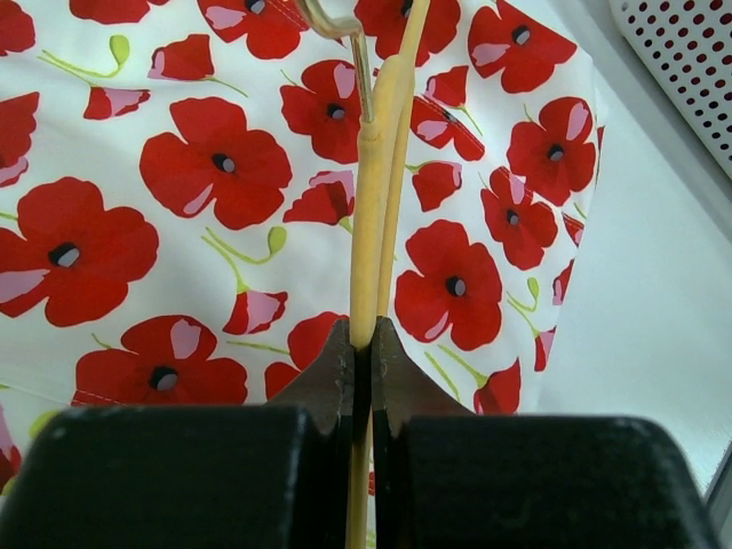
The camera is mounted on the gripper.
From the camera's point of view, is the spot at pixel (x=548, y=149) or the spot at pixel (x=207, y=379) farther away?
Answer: spot at pixel (x=548, y=149)
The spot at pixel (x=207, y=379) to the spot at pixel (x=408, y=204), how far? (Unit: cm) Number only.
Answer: 12.9
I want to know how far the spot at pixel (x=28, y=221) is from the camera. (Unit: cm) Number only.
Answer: 17.1
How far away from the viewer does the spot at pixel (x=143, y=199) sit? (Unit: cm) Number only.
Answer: 18.8
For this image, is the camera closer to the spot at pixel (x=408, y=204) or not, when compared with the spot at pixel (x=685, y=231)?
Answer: yes
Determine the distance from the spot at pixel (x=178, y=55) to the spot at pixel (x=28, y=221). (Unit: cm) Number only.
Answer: 10.4
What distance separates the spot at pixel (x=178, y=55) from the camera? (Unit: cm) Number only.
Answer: 21.3
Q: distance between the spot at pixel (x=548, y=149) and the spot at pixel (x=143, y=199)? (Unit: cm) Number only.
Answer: 22.6
